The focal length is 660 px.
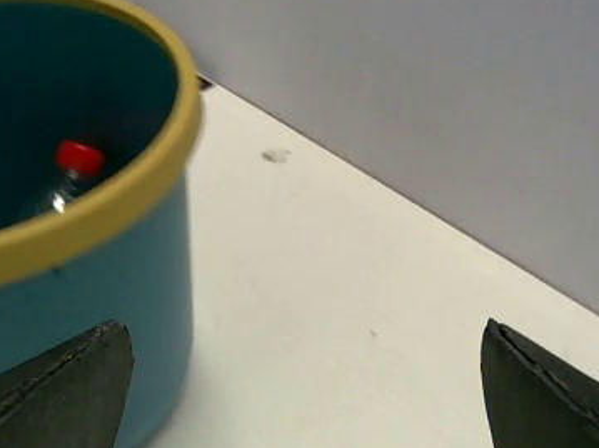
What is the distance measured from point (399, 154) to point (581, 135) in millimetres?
203

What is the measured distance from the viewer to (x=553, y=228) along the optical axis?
597 millimetres

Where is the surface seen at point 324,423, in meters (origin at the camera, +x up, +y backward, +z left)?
(-0.161, -0.517, -0.020)

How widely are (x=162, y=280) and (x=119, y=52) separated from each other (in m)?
0.159

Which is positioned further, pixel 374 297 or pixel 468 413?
pixel 374 297

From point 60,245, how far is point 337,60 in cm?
46.5

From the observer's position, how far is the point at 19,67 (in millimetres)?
461

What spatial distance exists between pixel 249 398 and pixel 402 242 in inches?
9.29

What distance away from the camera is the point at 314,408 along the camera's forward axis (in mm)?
527

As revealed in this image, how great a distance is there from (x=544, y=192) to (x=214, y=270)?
316 millimetres

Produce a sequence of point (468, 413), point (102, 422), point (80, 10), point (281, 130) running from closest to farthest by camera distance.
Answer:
1. point (102, 422)
2. point (80, 10)
3. point (468, 413)
4. point (281, 130)

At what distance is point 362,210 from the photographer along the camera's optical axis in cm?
69.8

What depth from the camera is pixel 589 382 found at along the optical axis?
0.104 m

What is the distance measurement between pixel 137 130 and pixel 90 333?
0.353 meters

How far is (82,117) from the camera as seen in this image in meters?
0.486

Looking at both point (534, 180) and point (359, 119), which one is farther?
point (359, 119)

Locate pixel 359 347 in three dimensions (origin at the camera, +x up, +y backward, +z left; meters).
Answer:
(-0.110, -0.573, -0.053)

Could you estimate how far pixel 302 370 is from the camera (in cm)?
55.4

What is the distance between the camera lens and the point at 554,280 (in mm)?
624

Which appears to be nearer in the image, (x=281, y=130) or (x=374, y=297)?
(x=374, y=297)

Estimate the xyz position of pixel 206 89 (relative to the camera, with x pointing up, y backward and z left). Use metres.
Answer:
(0.171, -0.853, 0.118)

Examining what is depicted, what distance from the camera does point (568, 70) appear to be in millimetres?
516

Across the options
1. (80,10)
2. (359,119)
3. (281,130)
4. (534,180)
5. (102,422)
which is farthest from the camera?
(281,130)
